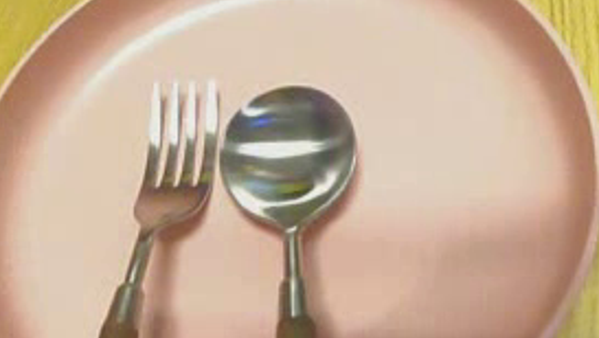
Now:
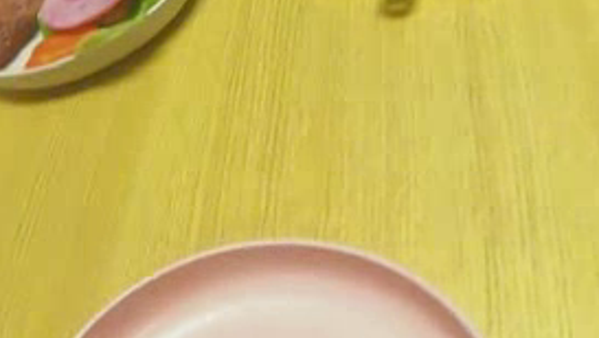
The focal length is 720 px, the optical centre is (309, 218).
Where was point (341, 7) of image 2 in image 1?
out of view
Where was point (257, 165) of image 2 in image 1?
out of view
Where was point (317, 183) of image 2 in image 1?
out of view
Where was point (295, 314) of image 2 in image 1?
[326, 16]
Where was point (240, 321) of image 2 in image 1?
[260, 21]
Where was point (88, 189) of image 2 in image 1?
out of view
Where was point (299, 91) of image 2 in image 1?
out of view
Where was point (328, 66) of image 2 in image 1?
out of view
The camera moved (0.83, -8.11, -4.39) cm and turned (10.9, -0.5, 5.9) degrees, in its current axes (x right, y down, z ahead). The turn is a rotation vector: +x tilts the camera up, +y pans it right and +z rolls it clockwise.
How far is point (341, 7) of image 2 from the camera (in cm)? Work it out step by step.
Match in image 1: out of view, so can't triangulate
Depth by eye ≈ 44.7 cm
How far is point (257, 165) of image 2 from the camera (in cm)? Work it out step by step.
Match in image 1: out of view, so can't triangulate
Depth by eye ≈ 37.4 cm
